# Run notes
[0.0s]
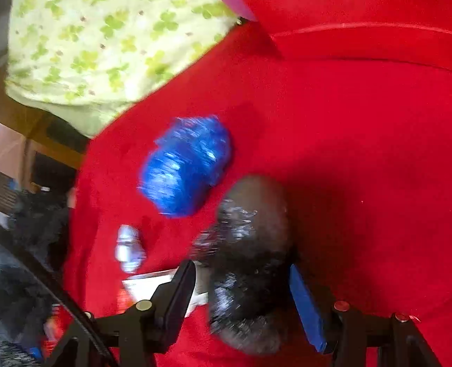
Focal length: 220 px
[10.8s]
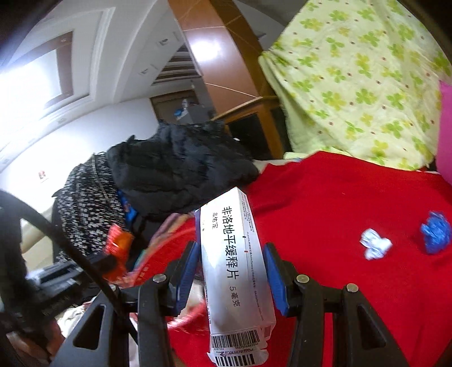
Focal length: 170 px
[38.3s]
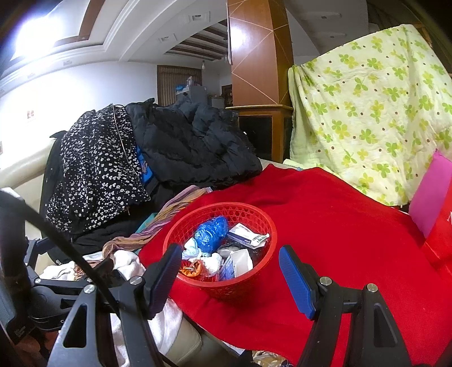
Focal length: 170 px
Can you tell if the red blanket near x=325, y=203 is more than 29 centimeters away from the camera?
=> yes
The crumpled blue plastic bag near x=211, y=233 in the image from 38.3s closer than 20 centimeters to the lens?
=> no
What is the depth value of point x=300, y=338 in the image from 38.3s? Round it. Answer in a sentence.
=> The picture puts point x=300, y=338 in the image from 38.3s at a depth of 23 centimeters.
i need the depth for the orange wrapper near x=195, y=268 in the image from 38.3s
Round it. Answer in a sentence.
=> Along the camera's viewing axis, the orange wrapper near x=195, y=268 in the image from 38.3s is 32 centimeters out.
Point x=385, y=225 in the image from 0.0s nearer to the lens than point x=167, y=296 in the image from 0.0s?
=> no
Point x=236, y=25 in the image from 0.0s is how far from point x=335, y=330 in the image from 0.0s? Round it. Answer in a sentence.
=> Point x=335, y=330 in the image from 0.0s and point x=236, y=25 in the image from 0.0s are 73 centimeters apart.
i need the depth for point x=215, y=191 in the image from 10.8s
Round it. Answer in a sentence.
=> The depth of point x=215, y=191 in the image from 10.8s is 66 centimeters.
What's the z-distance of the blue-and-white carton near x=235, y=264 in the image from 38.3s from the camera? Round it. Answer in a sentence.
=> The blue-and-white carton near x=235, y=264 in the image from 38.3s sits 29 centimeters from the camera.
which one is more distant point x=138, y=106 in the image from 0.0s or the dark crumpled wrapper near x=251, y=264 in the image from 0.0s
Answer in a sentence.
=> Comparing how far point x=138, y=106 in the image from 0.0s and the dark crumpled wrapper near x=251, y=264 in the image from 0.0s are from the camera, the farther is point x=138, y=106 in the image from 0.0s.
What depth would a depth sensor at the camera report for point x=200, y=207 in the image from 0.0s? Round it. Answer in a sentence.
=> The camera sees point x=200, y=207 in the image from 0.0s at a depth of 21 centimeters.
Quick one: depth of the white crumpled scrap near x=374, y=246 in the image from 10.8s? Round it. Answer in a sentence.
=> The camera sees the white crumpled scrap near x=374, y=246 in the image from 10.8s at a depth of 25 centimeters.
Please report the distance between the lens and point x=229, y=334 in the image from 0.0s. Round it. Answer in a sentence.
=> From where the picture was taken, point x=229, y=334 in the image from 0.0s is about 11 centimeters away.
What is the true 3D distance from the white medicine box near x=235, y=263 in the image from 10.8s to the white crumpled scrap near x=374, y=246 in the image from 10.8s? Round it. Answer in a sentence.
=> The white medicine box near x=235, y=263 in the image from 10.8s and the white crumpled scrap near x=374, y=246 in the image from 10.8s are 33 centimeters apart.
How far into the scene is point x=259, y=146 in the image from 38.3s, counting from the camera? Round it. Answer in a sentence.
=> The distance between the lens and point x=259, y=146 in the image from 38.3s is 118 centimeters.
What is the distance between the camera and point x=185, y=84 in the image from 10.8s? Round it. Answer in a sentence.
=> Point x=185, y=84 in the image from 10.8s sits 427 centimeters from the camera.
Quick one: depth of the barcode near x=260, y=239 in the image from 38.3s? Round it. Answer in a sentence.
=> The barcode near x=260, y=239 in the image from 38.3s is at a depth of 33 centimeters.
